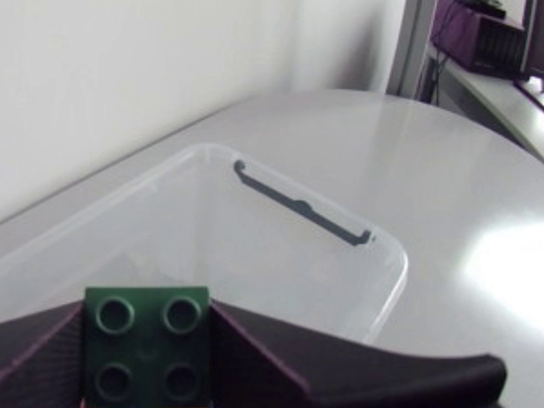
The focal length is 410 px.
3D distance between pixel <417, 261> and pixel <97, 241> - 16.3 inches
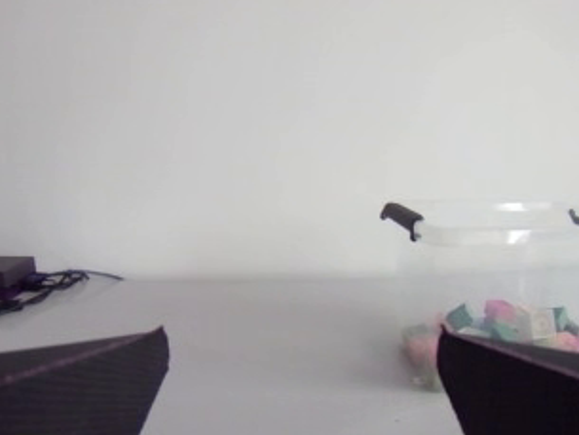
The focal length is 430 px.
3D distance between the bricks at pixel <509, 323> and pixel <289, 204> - 19.0 inches
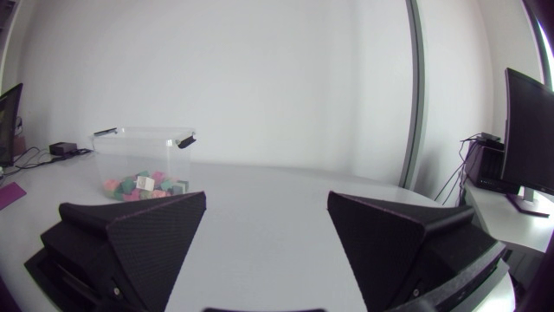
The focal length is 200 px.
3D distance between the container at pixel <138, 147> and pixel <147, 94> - 21.0 inches
